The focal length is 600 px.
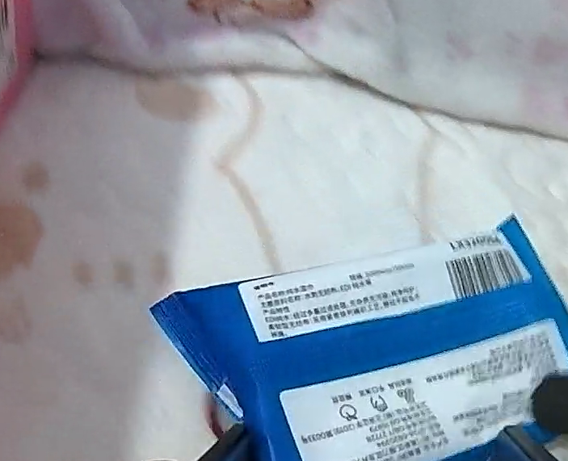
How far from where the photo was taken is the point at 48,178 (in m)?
0.211

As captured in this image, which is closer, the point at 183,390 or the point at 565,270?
the point at 183,390

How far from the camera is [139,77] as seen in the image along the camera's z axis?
0.823 ft

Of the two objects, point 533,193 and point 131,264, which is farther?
point 533,193

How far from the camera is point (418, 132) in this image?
0.859 feet

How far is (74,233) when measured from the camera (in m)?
0.199

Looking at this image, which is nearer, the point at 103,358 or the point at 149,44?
the point at 103,358

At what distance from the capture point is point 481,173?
0.256m

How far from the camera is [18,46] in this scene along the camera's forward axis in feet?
0.697

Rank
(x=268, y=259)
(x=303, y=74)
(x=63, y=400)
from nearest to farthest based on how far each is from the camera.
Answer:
(x=63, y=400) < (x=268, y=259) < (x=303, y=74)

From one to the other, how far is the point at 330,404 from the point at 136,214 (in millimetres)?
104

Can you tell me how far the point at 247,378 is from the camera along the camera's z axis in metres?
0.136

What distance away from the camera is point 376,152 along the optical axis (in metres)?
0.249

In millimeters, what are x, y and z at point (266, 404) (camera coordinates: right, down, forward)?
(-5, 40, 135)

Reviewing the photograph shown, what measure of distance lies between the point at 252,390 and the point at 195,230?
86mm

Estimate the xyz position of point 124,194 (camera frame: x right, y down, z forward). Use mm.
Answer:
(-58, -14, 213)

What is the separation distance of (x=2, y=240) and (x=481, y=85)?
0.700ft

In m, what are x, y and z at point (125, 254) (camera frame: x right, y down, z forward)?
(-0.053, 0.007, 0.198)

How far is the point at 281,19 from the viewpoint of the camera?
0.820ft

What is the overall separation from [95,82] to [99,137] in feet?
0.109

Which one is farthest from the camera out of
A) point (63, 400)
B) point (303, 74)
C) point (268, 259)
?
point (303, 74)

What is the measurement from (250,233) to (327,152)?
5.4 centimetres

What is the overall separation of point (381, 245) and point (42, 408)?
130 millimetres
